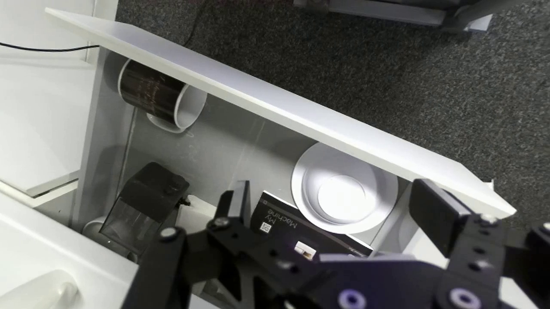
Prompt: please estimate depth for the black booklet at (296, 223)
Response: About 20.3 inches

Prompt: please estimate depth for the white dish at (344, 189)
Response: About 17.8 inches

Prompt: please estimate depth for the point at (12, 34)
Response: About 34.8 inches

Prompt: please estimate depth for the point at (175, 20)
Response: About 47.2 inches

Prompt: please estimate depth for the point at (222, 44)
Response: About 46.5 inches

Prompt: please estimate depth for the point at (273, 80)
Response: About 46.0 inches

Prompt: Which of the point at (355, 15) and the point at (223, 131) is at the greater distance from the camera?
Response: The point at (355, 15)

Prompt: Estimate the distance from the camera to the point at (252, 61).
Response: About 46.0 inches

